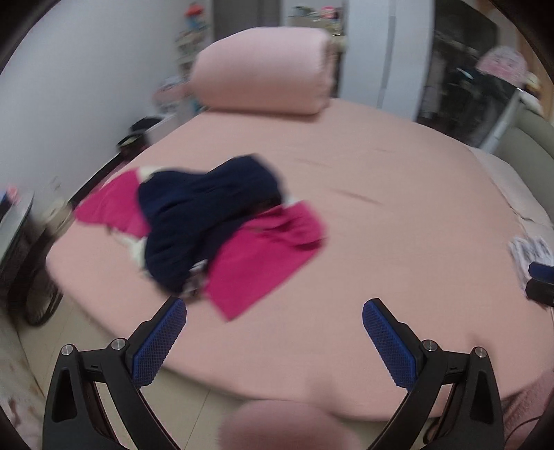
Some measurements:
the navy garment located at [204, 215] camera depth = 302 millimeters
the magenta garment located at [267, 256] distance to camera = 322 millimeters
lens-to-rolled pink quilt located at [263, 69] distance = 611 millimeters
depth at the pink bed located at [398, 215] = 414 millimeters
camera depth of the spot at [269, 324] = 268 millimeters
